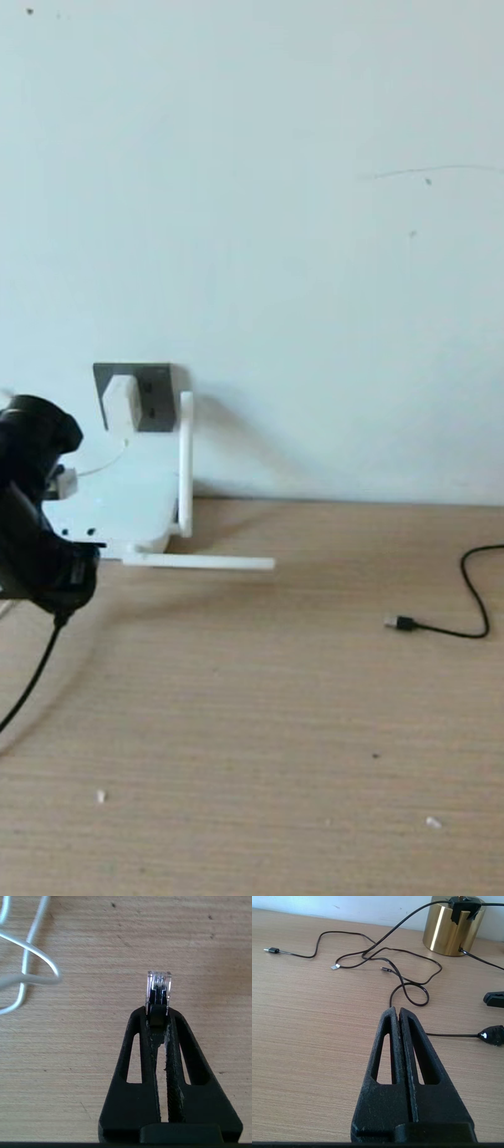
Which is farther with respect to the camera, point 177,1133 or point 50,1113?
point 50,1113

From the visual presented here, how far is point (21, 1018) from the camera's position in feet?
0.539

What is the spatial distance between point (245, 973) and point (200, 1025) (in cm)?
4.9

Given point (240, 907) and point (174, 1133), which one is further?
point (240, 907)

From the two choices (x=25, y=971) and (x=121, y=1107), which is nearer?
(x=121, y=1107)

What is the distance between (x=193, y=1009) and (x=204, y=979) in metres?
0.023

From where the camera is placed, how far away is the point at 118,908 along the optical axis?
5.49 inches

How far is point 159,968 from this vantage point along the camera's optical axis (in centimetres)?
15.4

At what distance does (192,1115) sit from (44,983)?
0.126 m

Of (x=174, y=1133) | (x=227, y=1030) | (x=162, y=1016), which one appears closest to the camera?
(x=174, y=1133)

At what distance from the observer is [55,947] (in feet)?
0.480

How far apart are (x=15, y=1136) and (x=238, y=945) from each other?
25.0 cm

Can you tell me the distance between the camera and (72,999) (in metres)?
0.159

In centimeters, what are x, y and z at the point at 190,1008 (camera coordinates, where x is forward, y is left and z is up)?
(16.6, -4.8, 1.0)

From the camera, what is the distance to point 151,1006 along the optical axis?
123 millimetres

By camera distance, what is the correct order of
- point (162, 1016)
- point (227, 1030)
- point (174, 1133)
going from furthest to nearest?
point (227, 1030) > point (162, 1016) > point (174, 1133)

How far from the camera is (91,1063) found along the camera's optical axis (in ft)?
0.592

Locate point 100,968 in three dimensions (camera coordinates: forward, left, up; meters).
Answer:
(0.152, 0.017, 0.035)

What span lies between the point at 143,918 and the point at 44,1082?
0.147 meters

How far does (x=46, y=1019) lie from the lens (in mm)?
165

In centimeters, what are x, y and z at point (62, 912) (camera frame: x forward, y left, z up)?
(13.9, 3.8, 6.6)

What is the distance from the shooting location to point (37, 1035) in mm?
170

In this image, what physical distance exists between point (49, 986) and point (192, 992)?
9.9cm
